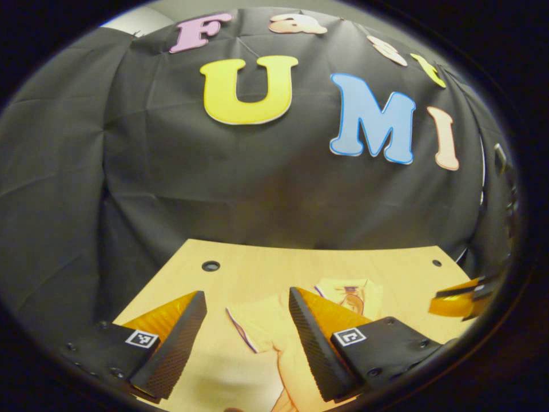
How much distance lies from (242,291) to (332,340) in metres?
0.407

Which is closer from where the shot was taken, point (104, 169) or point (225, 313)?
point (225, 313)

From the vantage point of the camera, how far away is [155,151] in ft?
1.753

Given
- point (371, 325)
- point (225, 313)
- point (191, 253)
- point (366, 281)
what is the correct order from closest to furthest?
point (371, 325)
point (225, 313)
point (366, 281)
point (191, 253)

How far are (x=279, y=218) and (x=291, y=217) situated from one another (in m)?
0.040

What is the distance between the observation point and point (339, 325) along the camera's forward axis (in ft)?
0.268

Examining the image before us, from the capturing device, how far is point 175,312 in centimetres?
8.9

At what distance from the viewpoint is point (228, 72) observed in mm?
456

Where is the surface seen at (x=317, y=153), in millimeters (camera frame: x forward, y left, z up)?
(554, -142, 191)

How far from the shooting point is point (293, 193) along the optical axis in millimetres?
596

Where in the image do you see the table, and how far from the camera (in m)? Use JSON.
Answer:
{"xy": [281, 262], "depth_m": 0.564}

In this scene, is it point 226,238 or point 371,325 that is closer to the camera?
point 371,325

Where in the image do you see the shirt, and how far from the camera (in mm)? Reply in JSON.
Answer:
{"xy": [263, 327], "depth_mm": 291}

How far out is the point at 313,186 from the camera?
58.9cm

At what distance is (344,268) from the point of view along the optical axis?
544 mm

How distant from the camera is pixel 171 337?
60 mm

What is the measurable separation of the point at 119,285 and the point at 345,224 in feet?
3.711

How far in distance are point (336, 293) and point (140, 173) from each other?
0.811 m

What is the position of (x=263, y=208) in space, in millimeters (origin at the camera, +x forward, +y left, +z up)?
(611, 35, -10)
